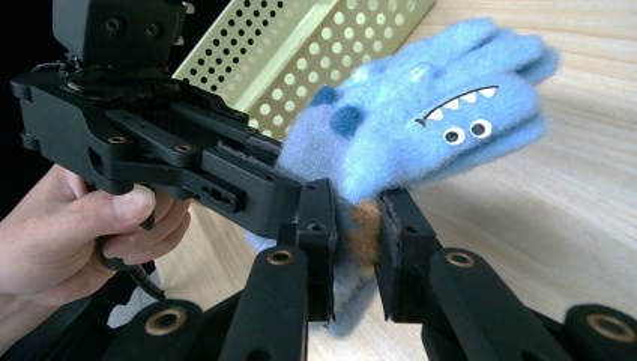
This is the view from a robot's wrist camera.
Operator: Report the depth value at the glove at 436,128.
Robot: The glove at 436,128 is at a depth of 8.7 cm.
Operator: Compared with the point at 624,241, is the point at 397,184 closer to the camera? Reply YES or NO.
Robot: YES
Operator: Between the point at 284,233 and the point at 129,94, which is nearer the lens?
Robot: Of the point at 129,94 and the point at 284,233, the one in front from the camera's view is the point at 284,233.
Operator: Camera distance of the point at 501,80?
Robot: Seen from the camera, the point at 501,80 lies at a depth of 8.4 cm.
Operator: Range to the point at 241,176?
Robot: The camera's distance to the point at 241,176 comes out to 10.7 cm.
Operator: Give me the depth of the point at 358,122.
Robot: The point at 358,122 has a depth from the camera of 10.4 cm.
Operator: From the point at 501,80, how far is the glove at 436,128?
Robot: As the crow flies, the point at 501,80 to the glove at 436,128 is 2.0 cm.
